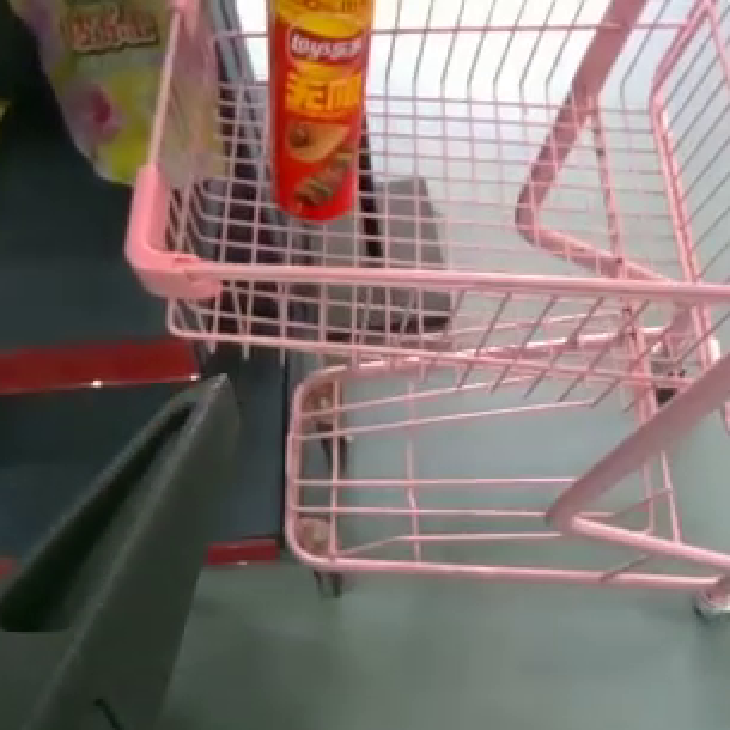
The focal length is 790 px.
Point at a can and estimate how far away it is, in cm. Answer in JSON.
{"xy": [319, 49], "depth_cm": 47.2}
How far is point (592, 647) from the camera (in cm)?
108.6
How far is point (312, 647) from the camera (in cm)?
107.2
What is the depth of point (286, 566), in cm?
110.6
